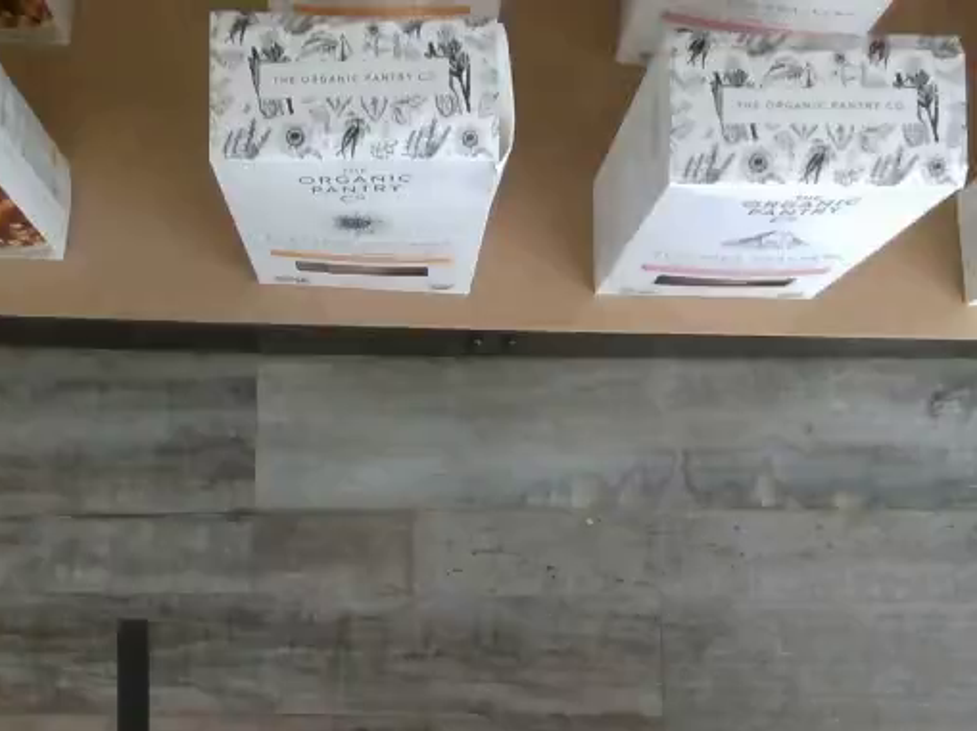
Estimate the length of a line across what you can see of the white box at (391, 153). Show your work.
True span ≈ 12.1 cm
Opposite edges: (210, 149), (505, 157)
Span in pixels = √((505 - 210)² + (157 - 149)²) = 295 px
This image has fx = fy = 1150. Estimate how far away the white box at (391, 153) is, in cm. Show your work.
Distance from the camera = focal length × true span / span in pixels = 1150 × 12.1 / 295 = 47.2 cm
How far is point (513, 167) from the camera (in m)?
0.661
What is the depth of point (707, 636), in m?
0.693
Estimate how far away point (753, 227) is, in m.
0.518
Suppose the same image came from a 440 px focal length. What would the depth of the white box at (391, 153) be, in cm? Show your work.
Distance from the camera = focal length × true span / span in pixels = 440 × 12.1 / 295 = 18.0 cm
